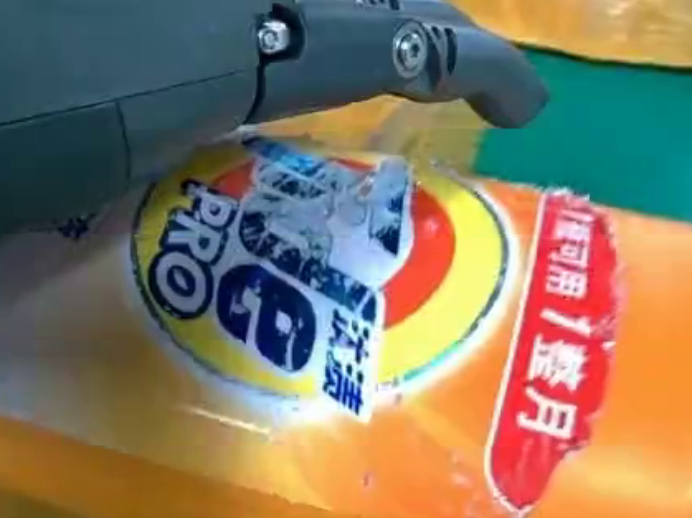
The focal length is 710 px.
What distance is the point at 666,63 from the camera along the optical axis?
0.28 metres

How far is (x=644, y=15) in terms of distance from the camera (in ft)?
0.99

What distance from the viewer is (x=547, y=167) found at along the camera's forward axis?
0.24 meters

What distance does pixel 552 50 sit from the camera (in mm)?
291

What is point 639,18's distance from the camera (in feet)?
0.99

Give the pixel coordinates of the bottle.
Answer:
[630,418]

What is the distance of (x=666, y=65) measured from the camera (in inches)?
11.16

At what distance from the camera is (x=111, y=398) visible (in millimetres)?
123
